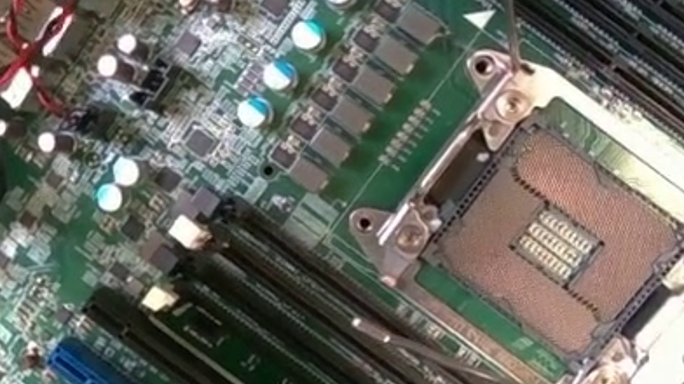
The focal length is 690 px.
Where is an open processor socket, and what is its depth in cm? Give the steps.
Location: (562, 238)
Edge pixels: (488, 353), (652, 127)
Apparent size = √((652 - 488)² + (353 - 127)²) = 279 px
Actual size ≈ 8.0 cm
Distance from the camera = focal length · actual size / apparent size = 690 · 8.0 / 279 = 19.8 cm
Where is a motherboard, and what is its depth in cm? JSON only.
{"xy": [278, 9], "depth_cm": 20.0}
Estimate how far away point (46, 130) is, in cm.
21.1
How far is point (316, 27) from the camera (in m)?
0.19
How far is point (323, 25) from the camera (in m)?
0.20
